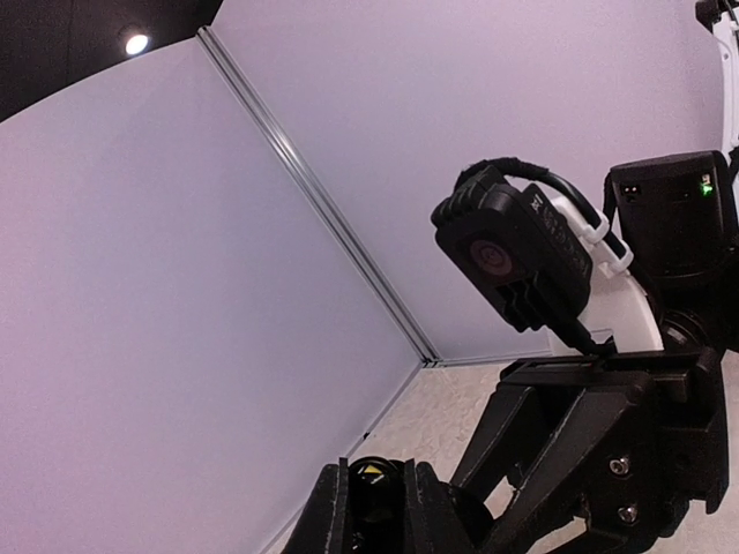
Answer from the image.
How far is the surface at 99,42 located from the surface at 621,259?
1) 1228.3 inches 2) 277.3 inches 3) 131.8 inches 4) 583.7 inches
3
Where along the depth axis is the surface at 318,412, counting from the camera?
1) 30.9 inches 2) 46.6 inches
1
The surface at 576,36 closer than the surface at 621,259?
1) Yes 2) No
2
